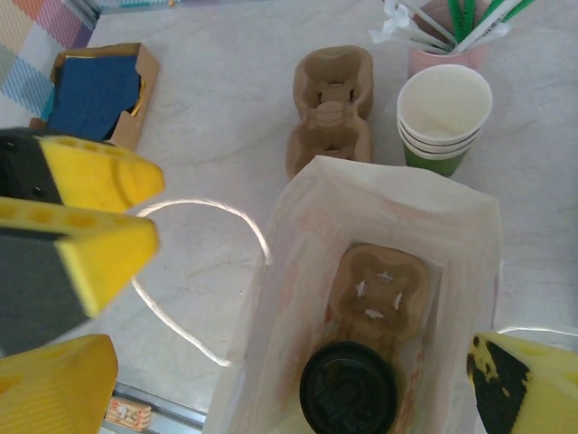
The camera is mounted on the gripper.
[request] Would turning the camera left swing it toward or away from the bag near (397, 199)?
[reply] Away from.
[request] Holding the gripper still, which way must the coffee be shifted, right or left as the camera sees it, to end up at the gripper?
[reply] Left.
